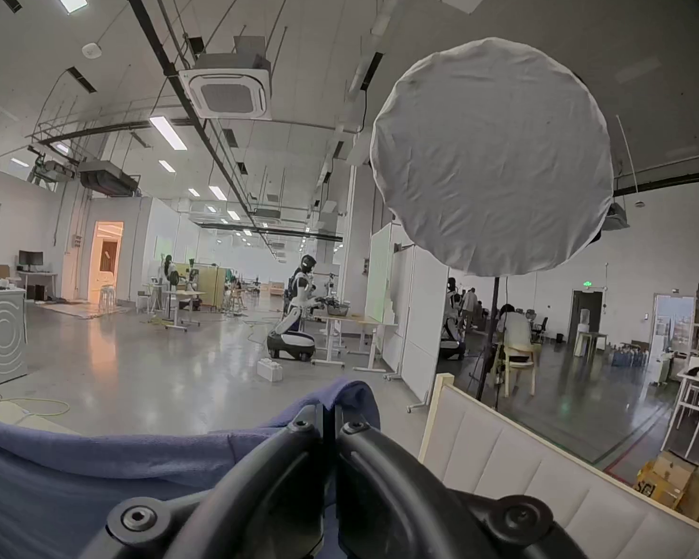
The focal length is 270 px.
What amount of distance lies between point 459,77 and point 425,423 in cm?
247.2

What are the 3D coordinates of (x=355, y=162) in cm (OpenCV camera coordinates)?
(13.6, -221.9, 483.0)

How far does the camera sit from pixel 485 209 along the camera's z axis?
0.82 m

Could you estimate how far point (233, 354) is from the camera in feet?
11.87

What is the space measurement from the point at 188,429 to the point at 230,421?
0.37m

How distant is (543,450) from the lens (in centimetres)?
44.2

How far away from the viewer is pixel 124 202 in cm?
524.2

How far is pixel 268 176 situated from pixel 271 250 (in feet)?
9.35

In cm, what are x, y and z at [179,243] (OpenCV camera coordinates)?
(-463.8, -103.4, 637.4)

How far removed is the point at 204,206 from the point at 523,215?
26.340 ft

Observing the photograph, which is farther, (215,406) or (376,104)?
(376,104)

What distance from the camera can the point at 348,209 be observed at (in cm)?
610.5

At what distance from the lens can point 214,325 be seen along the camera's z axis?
5272 mm

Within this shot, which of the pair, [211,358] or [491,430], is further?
[211,358]

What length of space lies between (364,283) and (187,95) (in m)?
4.92

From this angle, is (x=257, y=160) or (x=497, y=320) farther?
(x=257, y=160)

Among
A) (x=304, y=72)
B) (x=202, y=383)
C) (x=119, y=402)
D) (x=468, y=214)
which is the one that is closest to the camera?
(x=468, y=214)

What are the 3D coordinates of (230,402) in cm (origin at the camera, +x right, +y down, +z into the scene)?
(-109.7, 114.2, 215.4)

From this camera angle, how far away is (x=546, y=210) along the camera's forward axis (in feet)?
2.32

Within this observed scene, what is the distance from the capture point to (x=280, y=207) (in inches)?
314.99

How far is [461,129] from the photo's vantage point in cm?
69.8

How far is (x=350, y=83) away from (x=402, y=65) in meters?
1.14

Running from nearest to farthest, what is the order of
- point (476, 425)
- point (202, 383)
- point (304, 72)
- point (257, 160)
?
1. point (476, 425)
2. point (202, 383)
3. point (304, 72)
4. point (257, 160)
